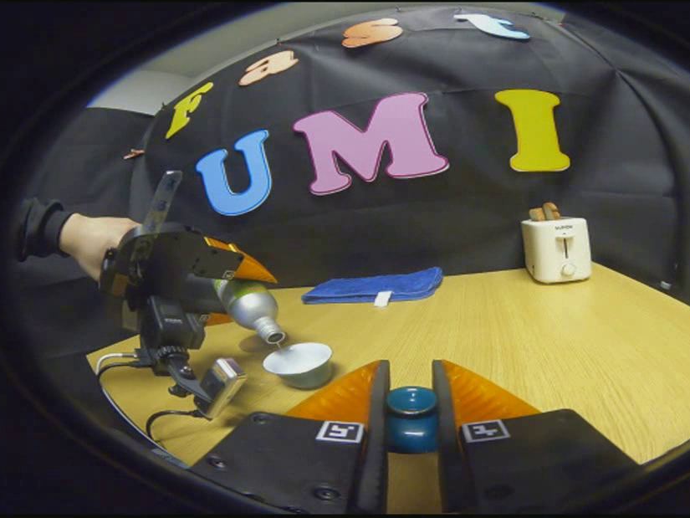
Depth of the teacup lid at pixel column 411, row 418 from the viewer?
a. 44 millimeters b. 90 millimeters
b
Find the depth of pixel column 495, row 225.
a. 1750 millimeters b. 339 millimeters c. 586 millimeters d. 1013 millimeters
c
Could you check if pixel column 378, row 347 is closer to the camera than 900 millimeters?
a. No b. Yes
b
Please tell me the depth of pixel column 544, row 310 as seen from the camera.
a. 153 millimeters b. 34 millimeters c. 326 millimeters d. 72 millimeters
c
Depth comparison between pixel column 516, row 241 and pixel column 263, row 84: which is farther?
a. pixel column 263, row 84 b. pixel column 516, row 241
a
Pixel column 416, row 202 and pixel column 416, row 442: which of them is farther from the lens?
a. pixel column 416, row 202 b. pixel column 416, row 442
a
How far is the teacup lid at pixel column 411, row 418 to pixel column 516, row 241?
a. 650 millimeters b. 378 millimeters
a
